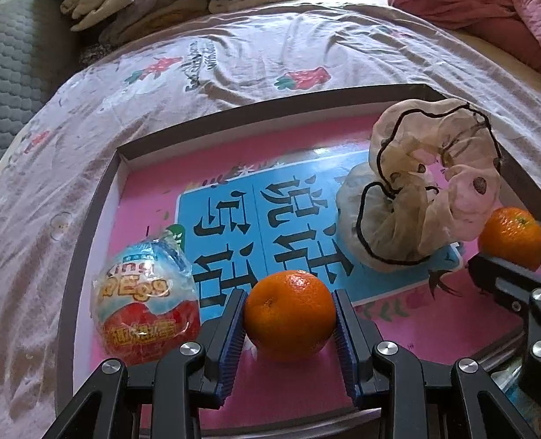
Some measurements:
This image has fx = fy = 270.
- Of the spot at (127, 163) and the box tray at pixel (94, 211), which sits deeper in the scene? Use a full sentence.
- Comparing the spot at (127, 163) with the box tray at pixel (94, 211), the object at greater depth is the spot at (127, 163).
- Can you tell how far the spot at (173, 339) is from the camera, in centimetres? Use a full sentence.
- The z-distance from the camera to the spot at (173, 339) is 10 centimetres.
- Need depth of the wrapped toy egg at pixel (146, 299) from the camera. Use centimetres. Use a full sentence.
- The wrapped toy egg at pixel (146, 299) lies at roughly 10 centimetres from the camera.
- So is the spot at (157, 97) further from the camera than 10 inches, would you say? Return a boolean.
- True
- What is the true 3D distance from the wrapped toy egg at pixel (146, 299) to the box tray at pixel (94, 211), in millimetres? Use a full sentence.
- The wrapped toy egg at pixel (146, 299) and the box tray at pixel (94, 211) sit about 118 millimetres from each other.
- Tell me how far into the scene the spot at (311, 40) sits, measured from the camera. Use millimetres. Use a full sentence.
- The distance between the lens and the spot at (311, 40) is 380 millimetres.
